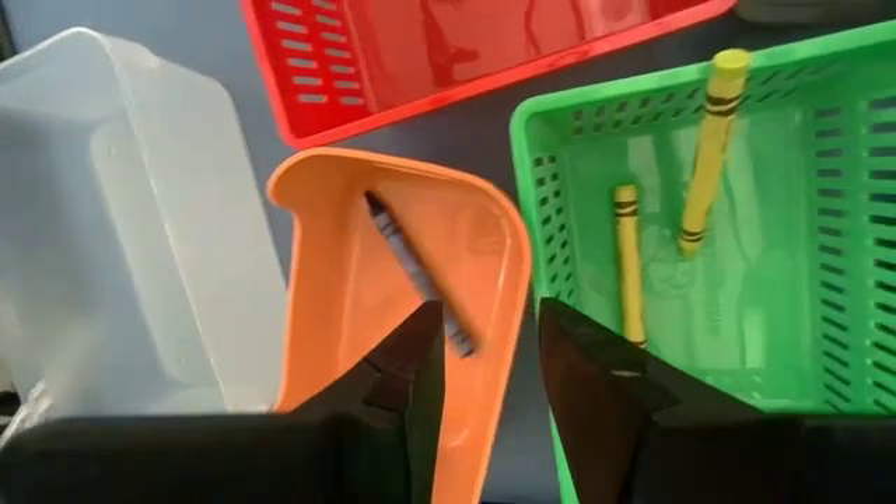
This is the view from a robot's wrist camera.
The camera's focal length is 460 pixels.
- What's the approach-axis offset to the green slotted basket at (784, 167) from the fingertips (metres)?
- Around 0.076 meters to go.
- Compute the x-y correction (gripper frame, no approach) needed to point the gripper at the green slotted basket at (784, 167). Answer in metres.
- Shift 0.118 meters right and 0.024 meters up.
